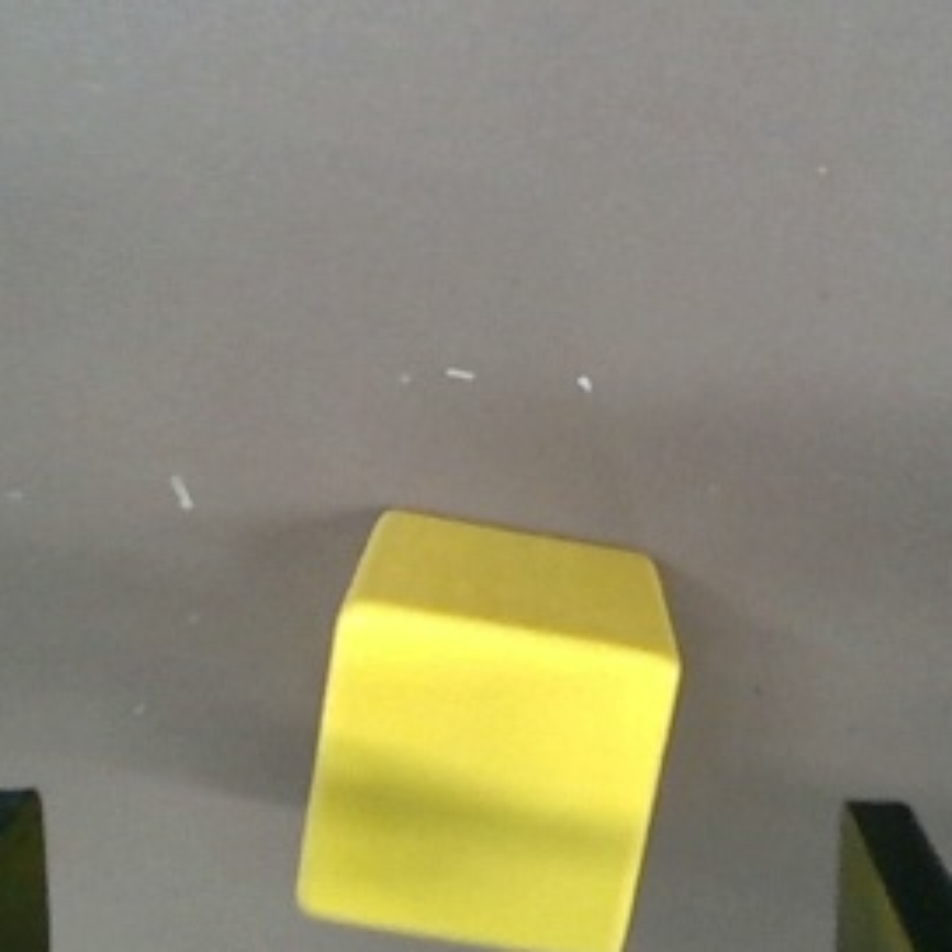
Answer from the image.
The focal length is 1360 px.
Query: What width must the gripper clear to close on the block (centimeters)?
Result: approx. 5.1cm
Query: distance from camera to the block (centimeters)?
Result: approx. 19.6cm
